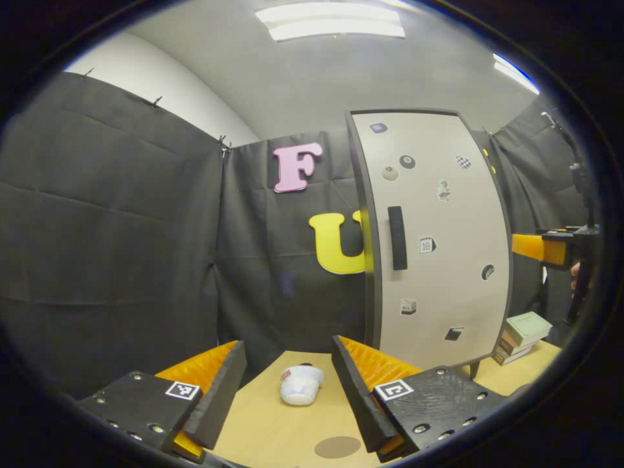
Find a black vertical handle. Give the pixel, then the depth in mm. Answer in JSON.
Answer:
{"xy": [397, 237], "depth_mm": 459}

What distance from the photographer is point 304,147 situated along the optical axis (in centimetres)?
122.3

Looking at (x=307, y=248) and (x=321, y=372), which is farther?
(x=307, y=248)

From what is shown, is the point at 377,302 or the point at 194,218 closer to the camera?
the point at 377,302

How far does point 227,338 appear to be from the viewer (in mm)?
985

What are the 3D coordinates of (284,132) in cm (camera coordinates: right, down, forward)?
(-40.1, -186.1, 298.1)

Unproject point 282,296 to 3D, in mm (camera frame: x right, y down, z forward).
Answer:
(-145, 362, 1003)

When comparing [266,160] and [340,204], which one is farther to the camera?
[266,160]

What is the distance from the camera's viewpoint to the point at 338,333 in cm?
94.1

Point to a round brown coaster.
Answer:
(337, 446)

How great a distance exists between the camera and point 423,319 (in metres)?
0.42

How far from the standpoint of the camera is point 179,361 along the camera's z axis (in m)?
0.67

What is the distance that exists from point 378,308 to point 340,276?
1.757 ft

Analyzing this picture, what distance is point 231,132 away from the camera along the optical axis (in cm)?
221.5

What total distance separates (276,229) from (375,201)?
0.69 m

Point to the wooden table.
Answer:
[264, 429]

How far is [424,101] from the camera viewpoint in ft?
6.01

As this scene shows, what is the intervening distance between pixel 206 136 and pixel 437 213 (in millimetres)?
1461

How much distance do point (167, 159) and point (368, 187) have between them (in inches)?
40.19

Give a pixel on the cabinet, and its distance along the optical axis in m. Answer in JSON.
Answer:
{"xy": [439, 260], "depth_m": 0.434}

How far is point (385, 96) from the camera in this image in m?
1.95
